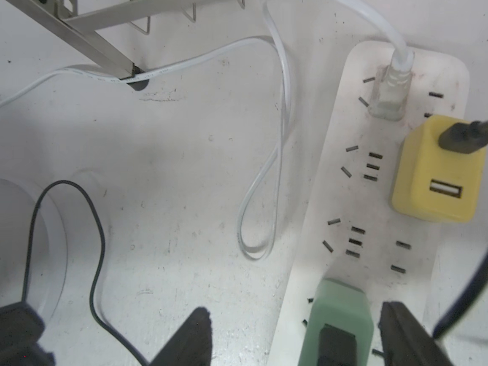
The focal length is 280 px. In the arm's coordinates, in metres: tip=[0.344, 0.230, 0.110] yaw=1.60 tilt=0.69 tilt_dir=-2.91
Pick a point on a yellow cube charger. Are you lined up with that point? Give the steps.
Yellow cube charger: at (432, 174)
Going straight down, the gripper lands at: (296, 263)
Offset right in the image ≈ 0.066 m
Offset up in the image ≈ 0.048 m
Image right, in the arm's axes = (cos(yaw), sin(yaw)) = (cos(1.60), sin(1.60)) = (-0.029, 1.000)
Image up, in the arm's axes = (-sin(yaw), cos(yaw)) = (-1.000, -0.029)
Move = offset right × image right + offset up × image up = 0.066 × (-0.029, 1.000) + 0.048 × (-1.000, -0.029) = (-0.050, 0.065) m
New position = tip + move = (0.344, 0.230) + (-0.050, 0.065) = (0.294, 0.295) m
Distance to move = √((-0.050)² + 0.065²) = 0.082 m
Lined up (within 0.02 m)? 0.082 ≥ 0.02, so no
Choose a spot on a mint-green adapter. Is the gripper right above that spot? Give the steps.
Mint-green adapter: at (337, 310)
Going straight down, the gripper lands at: (296, 263)
Offset right in the image ≈ 0.022 m
Offset up in the image ≈ -0.013 m
Image right, in the arm's axes = (cos(yaw), sin(yaw)) = (cos(1.60), sin(1.60)) = (-0.029, 1.000)
Image up, in the arm's axes = (-sin(yaw), cos(yaw)) = (-1.000, -0.029)
Move = offset right × image right + offset up × image up = 0.022 × (-0.029, 1.000) + (-0.013) × (-1.000, -0.029) = (0.012, 0.022) m
New position = tip + move = (0.344, 0.230) + (0.012, 0.022) = (0.356, 0.252) m
Distance to move = √(0.012² + 0.022²) = 0.025 m
Lined up (within 0.02 m)? 0.025 ≥ 0.02, so no
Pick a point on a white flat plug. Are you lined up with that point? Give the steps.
White flat plug: at (391, 90)
Going straight down, the gripper lands at: (296, 263)
Offset right in the image ≈ 0.061 m
Offset up in the image ≈ 0.100 m
Image right, in the arm's axes = (cos(yaw), sin(yaw)) = (cos(1.60), sin(1.60)) = (-0.029, 1.000)
Image up, in the arm's axes = (-sin(yaw), cos(yaw)) = (-1.000, -0.029)
Move = offset right × image right + offset up × image up = 0.061 × (-0.029, 1.000) + 0.100 × (-1.000, -0.029) = (-0.102, 0.058) m
New position = tip + move = (0.344, 0.230) + (-0.102, 0.058) = (0.242, 0.288) m
Distance to move = √((-0.102)² + 0.058²) = 0.117 m
Lined up (within 0.02 m)? 0.117 ≥ 0.02, so no
